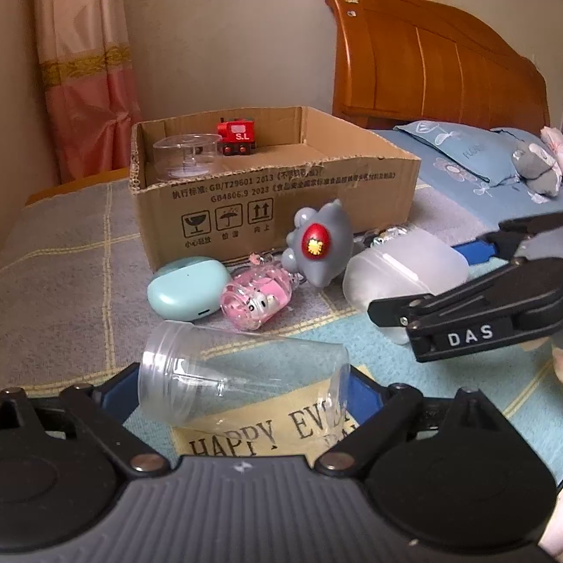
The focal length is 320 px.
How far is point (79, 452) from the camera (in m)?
0.058
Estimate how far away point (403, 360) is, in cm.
18.4
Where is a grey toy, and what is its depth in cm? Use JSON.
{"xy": [321, 241], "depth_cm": 17.6}
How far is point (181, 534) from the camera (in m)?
0.040
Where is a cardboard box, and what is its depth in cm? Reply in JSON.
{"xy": [257, 196], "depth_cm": 22.0}
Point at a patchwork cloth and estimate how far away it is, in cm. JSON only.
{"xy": [64, 313], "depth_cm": 21.4}
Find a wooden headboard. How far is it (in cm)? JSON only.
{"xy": [410, 59], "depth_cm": 82.8}
